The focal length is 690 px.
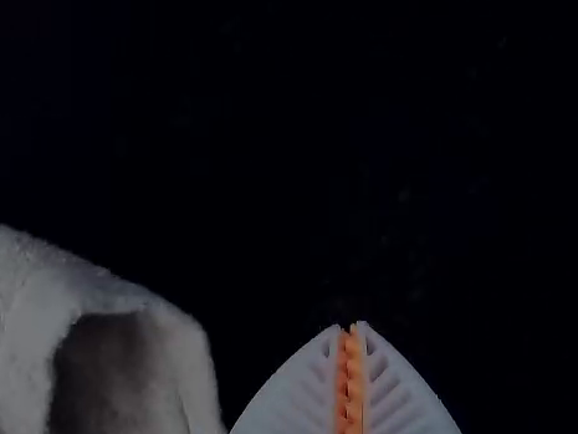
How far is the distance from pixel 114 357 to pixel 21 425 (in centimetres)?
3.3

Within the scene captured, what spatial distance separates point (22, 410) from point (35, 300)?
1.01 inches

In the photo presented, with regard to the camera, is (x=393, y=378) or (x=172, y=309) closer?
(x=393, y=378)

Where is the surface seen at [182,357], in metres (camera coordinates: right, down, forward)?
(-0.024, 0.031, 0.150)

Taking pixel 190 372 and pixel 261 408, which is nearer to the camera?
pixel 261 408

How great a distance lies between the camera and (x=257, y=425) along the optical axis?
115mm

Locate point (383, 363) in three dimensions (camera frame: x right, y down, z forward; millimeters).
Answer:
(17, 26, 121)

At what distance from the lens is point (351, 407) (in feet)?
0.381

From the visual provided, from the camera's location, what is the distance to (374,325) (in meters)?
0.157

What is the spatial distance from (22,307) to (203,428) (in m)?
0.051

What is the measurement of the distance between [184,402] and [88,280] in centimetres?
4.0

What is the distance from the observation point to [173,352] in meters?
0.151

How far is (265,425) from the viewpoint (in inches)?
4.53

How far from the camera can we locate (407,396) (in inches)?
4.55

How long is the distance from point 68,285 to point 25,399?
0.091ft

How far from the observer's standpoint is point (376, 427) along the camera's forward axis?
11.3cm

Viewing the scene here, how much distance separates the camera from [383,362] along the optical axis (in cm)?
12.1

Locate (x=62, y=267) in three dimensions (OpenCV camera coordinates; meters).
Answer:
(-0.047, 0.010, 0.136)

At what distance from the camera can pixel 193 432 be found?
0.507 ft

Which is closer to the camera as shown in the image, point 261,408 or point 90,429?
point 261,408
